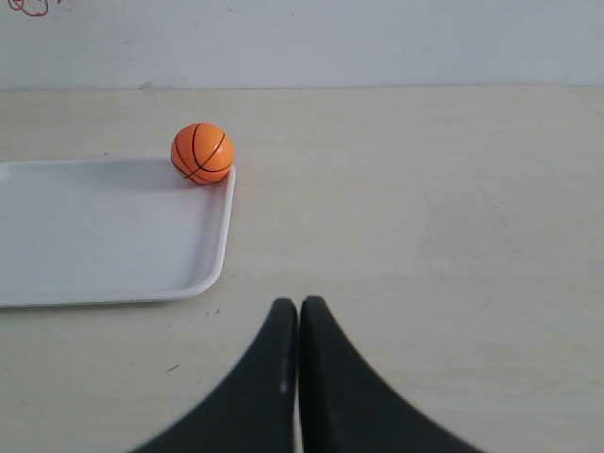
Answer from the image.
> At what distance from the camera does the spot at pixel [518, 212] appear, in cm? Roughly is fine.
~42 cm
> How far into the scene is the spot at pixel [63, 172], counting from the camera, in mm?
~489 mm
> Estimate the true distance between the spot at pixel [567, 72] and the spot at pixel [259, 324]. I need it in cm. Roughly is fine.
~56 cm
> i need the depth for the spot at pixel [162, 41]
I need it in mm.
~620 mm
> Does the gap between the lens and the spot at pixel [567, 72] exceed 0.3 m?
yes
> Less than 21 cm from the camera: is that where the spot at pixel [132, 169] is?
no
